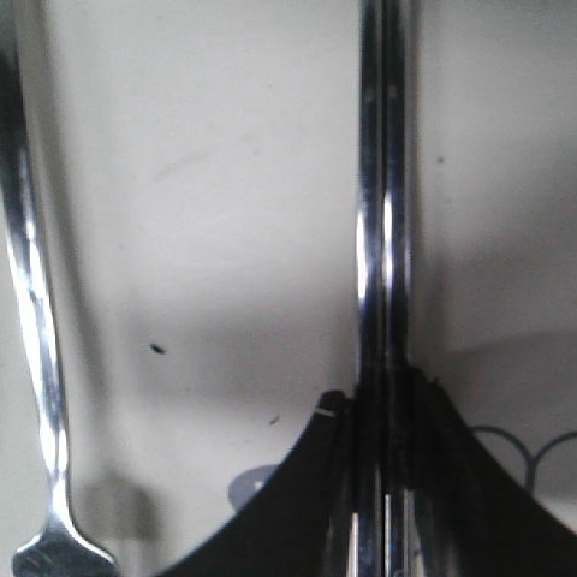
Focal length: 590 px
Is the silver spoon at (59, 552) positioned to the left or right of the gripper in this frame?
Left
